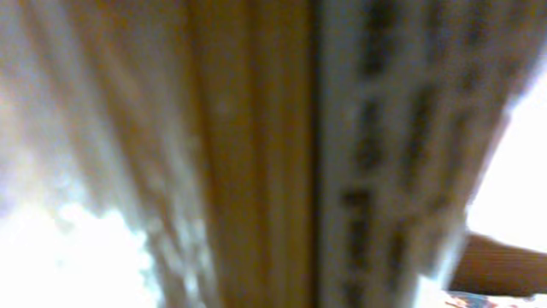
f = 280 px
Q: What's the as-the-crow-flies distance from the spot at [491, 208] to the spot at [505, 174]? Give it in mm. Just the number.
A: 23
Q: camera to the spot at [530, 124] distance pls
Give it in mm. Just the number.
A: 121
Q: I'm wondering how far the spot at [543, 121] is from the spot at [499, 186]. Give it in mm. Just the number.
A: 38
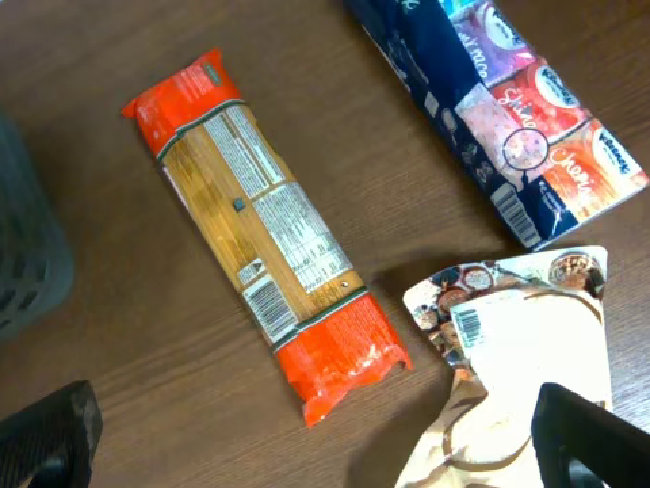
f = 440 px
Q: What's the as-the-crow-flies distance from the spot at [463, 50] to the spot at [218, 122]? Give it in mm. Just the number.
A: 187
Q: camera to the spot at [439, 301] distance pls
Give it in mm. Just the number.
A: 305
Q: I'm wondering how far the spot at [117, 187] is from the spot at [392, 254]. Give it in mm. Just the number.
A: 245
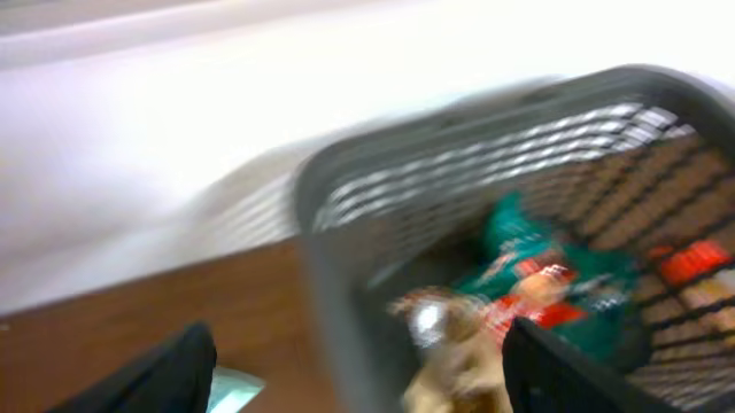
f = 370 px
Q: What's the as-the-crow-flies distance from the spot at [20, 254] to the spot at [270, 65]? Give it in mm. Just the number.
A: 397
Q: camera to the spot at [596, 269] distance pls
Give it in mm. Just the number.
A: 461
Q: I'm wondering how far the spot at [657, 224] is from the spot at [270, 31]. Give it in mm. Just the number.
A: 468
